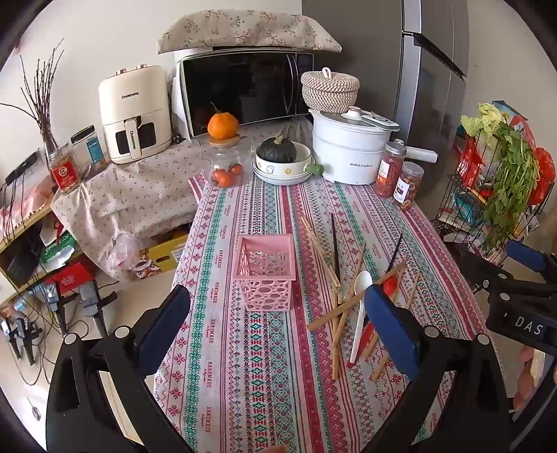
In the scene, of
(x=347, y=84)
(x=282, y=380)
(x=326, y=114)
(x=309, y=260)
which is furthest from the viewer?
(x=326, y=114)

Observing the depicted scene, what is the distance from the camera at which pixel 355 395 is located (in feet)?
0.693

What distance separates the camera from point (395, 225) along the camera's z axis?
0.459 m

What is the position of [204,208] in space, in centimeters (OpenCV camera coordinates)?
(-18.1, -4.8, 50.5)

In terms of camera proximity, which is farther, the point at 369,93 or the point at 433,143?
the point at 433,143

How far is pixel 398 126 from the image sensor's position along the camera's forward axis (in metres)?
0.425

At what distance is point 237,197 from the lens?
1.764 feet

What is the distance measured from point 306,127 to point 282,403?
875 millimetres

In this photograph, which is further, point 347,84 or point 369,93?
point 369,93

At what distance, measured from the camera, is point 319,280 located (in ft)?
1.186

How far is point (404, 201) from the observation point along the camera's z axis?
477 mm

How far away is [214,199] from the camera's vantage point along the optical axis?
52.9 cm

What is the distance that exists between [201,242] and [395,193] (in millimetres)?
484

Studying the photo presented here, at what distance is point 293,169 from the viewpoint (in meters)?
0.526

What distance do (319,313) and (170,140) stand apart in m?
0.664

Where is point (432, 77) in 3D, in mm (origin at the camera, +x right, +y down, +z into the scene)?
(569, -555, 486)

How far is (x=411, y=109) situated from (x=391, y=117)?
95mm
